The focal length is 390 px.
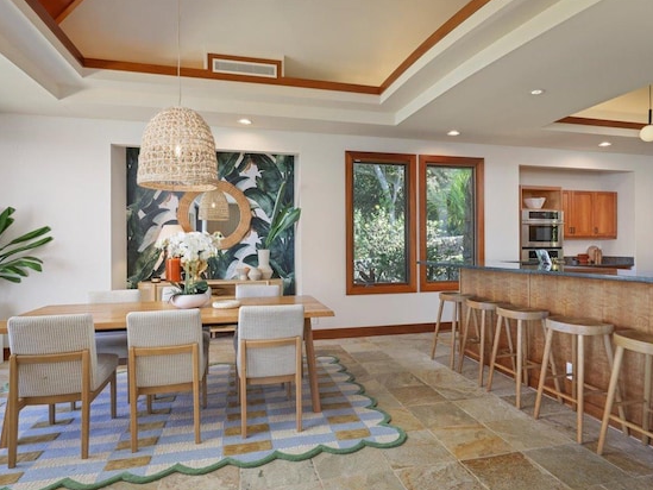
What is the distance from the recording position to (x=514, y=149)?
19.0 ft

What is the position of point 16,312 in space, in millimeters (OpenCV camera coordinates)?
(-3472, 755, 4478)

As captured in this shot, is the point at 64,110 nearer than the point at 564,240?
Yes

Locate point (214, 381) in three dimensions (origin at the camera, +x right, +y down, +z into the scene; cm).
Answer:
(-103, 126, 362)

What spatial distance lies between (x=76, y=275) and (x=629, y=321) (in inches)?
210

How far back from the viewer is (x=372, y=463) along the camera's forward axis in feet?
7.31

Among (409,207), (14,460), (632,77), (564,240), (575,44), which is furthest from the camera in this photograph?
(564,240)

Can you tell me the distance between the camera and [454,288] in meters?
5.63

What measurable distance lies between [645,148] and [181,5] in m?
6.73

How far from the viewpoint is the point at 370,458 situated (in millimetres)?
2278

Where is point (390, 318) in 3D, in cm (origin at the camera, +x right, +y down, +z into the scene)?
(91, 103, 538)

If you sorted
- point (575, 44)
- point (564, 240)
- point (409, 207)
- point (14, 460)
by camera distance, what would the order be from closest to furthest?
point (14, 460), point (575, 44), point (409, 207), point (564, 240)

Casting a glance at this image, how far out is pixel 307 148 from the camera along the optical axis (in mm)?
5161

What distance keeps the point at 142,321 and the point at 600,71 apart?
161 inches

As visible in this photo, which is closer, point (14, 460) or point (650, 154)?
point (14, 460)

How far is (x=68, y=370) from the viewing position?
7.61 feet

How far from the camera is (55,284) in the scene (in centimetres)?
457

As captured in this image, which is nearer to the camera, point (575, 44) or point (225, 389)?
point (575, 44)

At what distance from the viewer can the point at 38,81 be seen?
3634 millimetres

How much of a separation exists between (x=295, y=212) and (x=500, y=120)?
2.77 m

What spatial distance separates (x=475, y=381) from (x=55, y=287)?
4.67 metres

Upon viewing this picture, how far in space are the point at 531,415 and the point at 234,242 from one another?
13.2 feet

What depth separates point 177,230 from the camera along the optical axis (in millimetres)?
5315
